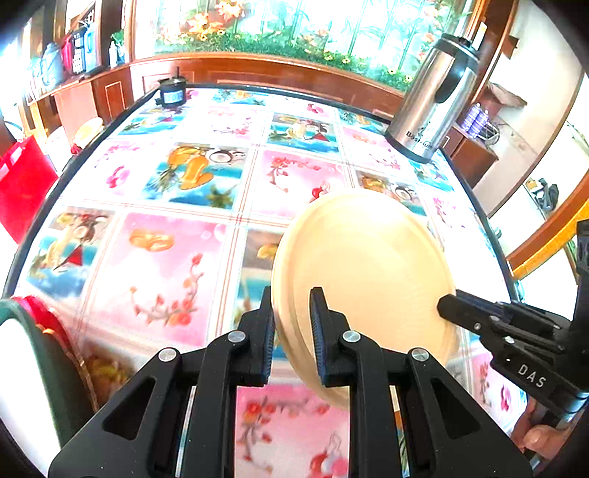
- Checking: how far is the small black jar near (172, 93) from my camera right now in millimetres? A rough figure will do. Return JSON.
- {"result_mm": 339}
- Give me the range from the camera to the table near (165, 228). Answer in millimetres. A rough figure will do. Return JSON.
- {"result_mm": 213}
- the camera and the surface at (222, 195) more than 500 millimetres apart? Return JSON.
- {"result": false}
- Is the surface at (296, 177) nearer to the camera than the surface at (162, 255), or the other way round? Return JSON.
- {"result": "surface at (162, 255)"}
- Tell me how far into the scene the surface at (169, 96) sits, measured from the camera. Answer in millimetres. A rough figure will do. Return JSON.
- {"result_mm": 341}
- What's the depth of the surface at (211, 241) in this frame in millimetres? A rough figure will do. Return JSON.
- {"result_mm": 218}
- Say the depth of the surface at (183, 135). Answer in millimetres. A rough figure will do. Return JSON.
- {"result_mm": 310}
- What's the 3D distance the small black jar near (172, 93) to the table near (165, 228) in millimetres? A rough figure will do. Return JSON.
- {"result_mm": 326}
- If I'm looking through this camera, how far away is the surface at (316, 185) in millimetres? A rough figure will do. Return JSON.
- {"result_mm": 294}
